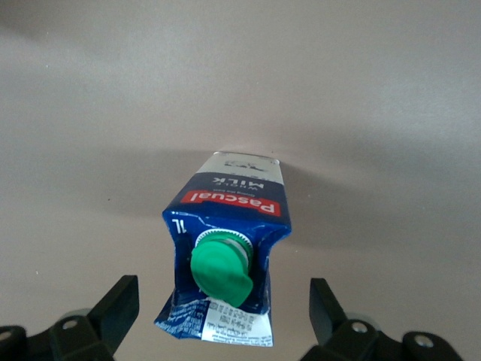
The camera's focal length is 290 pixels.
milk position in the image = (229, 225)
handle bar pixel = Not found
